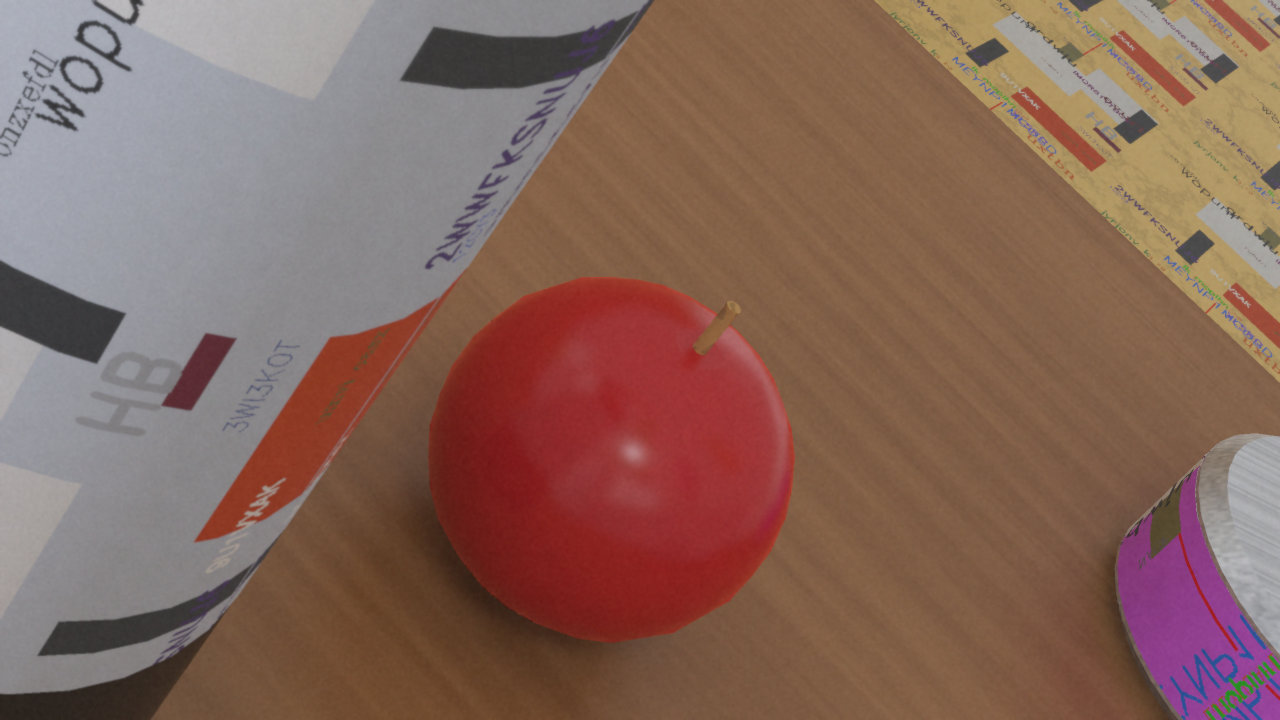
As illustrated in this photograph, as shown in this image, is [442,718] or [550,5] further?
[442,718]

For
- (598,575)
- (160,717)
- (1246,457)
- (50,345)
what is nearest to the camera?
(50,345)

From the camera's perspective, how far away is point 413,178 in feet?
0.742

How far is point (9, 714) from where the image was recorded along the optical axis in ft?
0.902

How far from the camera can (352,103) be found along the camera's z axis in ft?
0.703

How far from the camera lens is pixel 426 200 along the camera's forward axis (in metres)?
0.231

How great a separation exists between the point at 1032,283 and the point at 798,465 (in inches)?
4.89

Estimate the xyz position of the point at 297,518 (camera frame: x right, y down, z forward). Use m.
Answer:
(-0.055, 0.026, 0.373)

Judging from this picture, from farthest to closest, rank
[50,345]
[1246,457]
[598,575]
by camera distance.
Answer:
[1246,457] → [598,575] → [50,345]

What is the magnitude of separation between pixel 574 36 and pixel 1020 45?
7.781 ft

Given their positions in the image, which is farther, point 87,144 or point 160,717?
point 160,717

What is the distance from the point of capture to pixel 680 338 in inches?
14.30

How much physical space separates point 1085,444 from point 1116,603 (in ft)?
0.158

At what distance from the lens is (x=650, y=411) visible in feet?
1.158

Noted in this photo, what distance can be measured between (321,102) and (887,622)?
0.247 meters

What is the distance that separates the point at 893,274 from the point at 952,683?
0.392 feet

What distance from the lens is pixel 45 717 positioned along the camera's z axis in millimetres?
279

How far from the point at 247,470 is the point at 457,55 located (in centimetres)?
6.4

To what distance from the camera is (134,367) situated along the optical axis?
0.234 metres

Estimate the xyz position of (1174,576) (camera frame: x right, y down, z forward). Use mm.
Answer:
(107, 43, 461)

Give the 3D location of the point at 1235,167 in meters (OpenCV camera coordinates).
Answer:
(0.674, -0.218, 2.622)

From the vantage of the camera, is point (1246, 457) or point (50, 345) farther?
point (1246, 457)

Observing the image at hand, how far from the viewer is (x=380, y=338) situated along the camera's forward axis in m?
0.251
